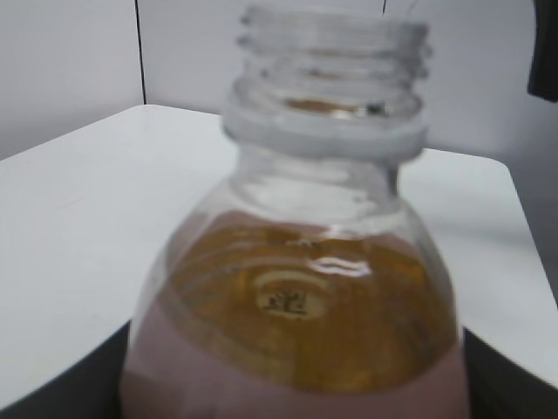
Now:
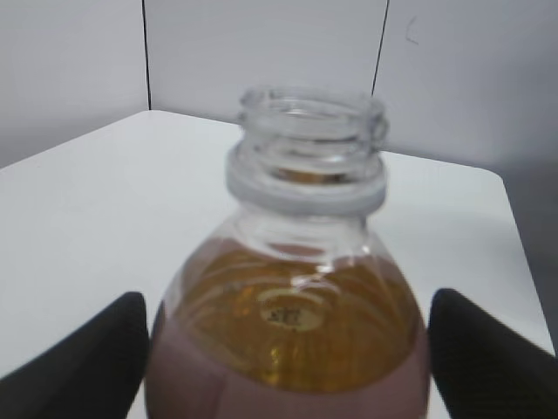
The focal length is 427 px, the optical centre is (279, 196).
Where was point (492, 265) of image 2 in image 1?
[502, 254]
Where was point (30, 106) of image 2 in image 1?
[20, 100]
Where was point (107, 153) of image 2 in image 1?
[100, 146]
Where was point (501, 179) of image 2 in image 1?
[507, 168]
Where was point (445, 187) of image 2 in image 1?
[450, 176]
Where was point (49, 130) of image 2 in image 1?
[40, 125]
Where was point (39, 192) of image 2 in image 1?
[27, 186]
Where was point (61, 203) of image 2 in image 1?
[50, 197]
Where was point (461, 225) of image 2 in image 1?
[469, 214]
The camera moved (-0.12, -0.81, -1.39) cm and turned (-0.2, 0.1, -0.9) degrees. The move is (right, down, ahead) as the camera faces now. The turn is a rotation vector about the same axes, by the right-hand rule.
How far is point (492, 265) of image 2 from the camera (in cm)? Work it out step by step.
Same point in image 1: (502, 254)
Lens distortion: small
Corrected for the turn = (502, 254) rotated by (0.2, -0.1, 0.9) degrees = (500, 256)
Disparity in y = 256 − 265 = -9 px, too small to triangulate
Depth by eye ≈ 29.6 cm
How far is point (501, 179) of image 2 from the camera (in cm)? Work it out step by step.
Same point in image 1: (507, 168)
Lens distortion: small
Corrected for the turn = (507, 168) rotated by (0.2, -0.1, 0.9) degrees = (507, 170)
Disparity in y = 170 − 179 = -9 px, too small to triangulate
Depth by eye ≈ 44.0 cm
